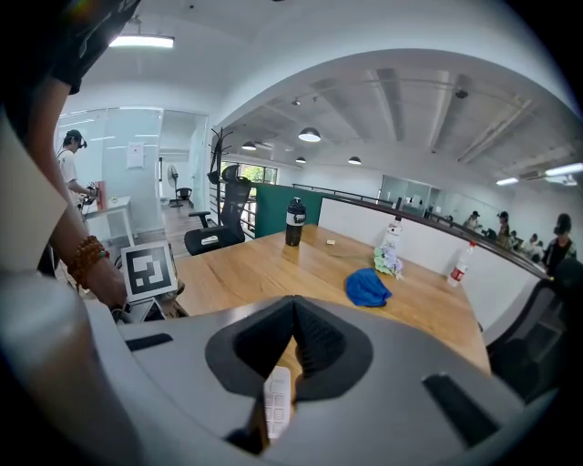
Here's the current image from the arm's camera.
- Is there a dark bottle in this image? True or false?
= True
